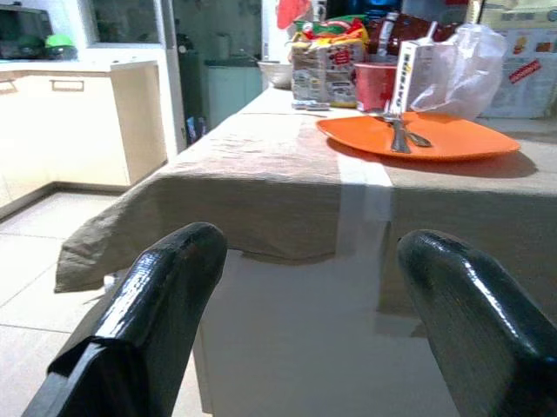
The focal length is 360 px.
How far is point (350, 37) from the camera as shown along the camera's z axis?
2.160 ft

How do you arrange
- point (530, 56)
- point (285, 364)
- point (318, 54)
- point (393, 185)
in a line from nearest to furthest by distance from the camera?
1. point (393, 185)
2. point (285, 364)
3. point (530, 56)
4. point (318, 54)

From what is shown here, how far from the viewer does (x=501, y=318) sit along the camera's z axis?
6.2 cm

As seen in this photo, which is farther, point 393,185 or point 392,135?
point 392,135

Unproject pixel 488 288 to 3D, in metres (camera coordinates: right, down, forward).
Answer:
(0.039, 0.015, 0.067)

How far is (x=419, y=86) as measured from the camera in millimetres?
536

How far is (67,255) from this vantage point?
34.3 centimetres

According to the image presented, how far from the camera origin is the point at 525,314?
61 mm

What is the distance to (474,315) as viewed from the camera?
0.222 ft

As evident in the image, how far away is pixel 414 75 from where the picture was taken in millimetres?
529

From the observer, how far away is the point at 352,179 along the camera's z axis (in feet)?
1.08

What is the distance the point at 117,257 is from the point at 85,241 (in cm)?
3.4

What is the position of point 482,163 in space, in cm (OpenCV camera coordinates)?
(21.2, -4.7, 37.3)

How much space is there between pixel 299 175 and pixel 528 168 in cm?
24.1

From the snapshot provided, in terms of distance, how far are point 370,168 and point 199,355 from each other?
33.5 cm

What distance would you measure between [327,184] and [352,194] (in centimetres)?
2.4

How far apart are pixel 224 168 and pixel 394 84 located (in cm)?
37.5

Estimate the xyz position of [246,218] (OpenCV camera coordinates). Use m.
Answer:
(-0.034, 0.010, 0.344)

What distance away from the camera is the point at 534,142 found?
1.500 feet

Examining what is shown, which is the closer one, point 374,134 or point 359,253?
point 359,253

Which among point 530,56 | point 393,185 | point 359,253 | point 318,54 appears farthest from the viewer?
point 318,54

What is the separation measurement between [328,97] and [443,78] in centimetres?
23.8
